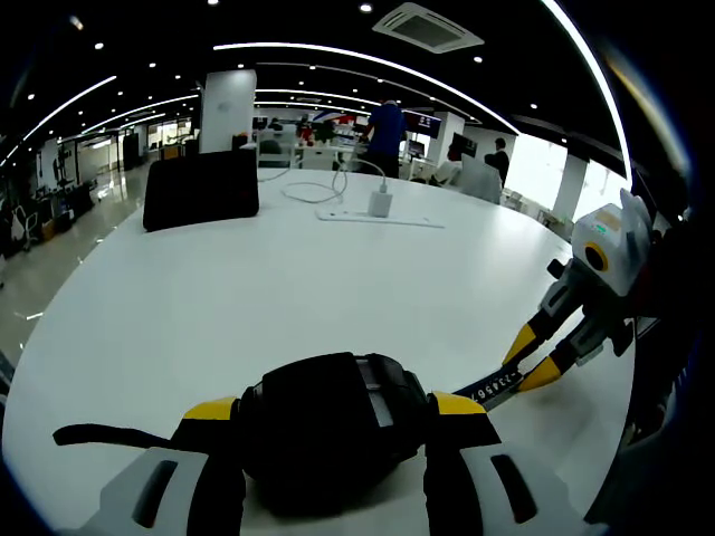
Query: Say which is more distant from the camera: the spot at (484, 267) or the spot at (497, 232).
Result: spot at (497, 232)
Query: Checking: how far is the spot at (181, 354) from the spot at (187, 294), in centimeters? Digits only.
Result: 7.9
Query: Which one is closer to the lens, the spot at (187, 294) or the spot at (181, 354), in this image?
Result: spot at (181, 354)
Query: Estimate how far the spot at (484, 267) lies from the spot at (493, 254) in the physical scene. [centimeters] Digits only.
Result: 10.4
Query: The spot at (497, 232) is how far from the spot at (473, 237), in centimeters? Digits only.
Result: 18.8
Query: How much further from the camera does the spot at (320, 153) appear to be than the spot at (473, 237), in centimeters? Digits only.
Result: 244.2
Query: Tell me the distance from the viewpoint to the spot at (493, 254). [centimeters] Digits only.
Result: 43.1
